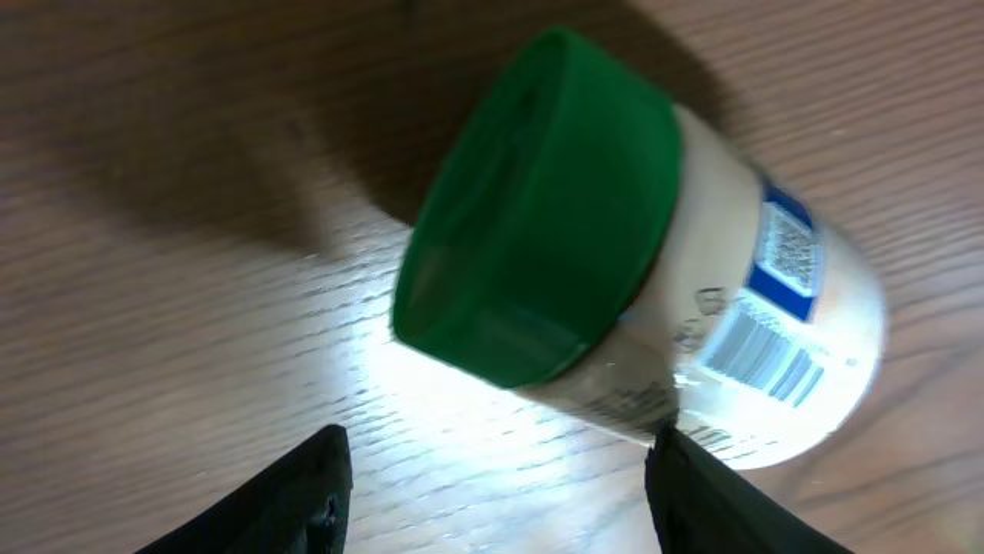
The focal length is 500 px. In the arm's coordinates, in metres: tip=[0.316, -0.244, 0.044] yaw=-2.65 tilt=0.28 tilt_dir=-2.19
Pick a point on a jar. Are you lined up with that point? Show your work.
Jar: pixel (626, 282)
Spot straight below the gripper: (447, 335)
Error right in the picture: about 0.020 m
Error up in the picture: about 0.037 m
Picture right, in the arm's axes = (cos(yaw), sin(yaw)) = (cos(-2.65), sin(-2.65)) = (-0.882, -0.472)
Picture up, in the arm's axes = (-sin(yaw), cos(yaw)) = (0.472, -0.882)
Move = error right * picture right + error up * picture up = 0.020 * (-0.882, -0.472) + 0.037 * (0.472, -0.882) = (0.000, -0.042) m
Goal = tip + move = (0.316, -0.244) + (0.000, -0.042) = (0.316, -0.286) m
Distance to move = sqrt(0.000^2 + (-0.042)^2) = 0.042 m
Lined up (within 0.02 m)? 0.042 >= 0.02, so no
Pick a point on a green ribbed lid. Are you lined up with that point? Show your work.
Green ribbed lid: pixel (545, 222)
Spot straight below the gripper: (447, 335)
Error right in the picture: about 0.007 m
Error up in the picture: about 0.046 m
Picture right, in the arm's axes = (cos(yaw), sin(yaw)) = (cos(-2.65), sin(-2.65)) = (-0.882, -0.472)
Picture up, in the arm's axes = (-sin(yaw), cos(yaw)) = (0.472, -0.882)
Move = error right * picture right + error up * picture up = 0.007 * (-0.882, -0.472) + 0.046 * (0.472, -0.882) = (0.016, -0.044) m
Goal = tip + move = (0.316, -0.244) + (0.016, -0.044) = (0.332, -0.288) m
Distance to move = sqrt(0.016^2 + (-0.044)^2) = 0.047 m
Lined up (within 0.02 m)? 0.047 >= 0.02, so no
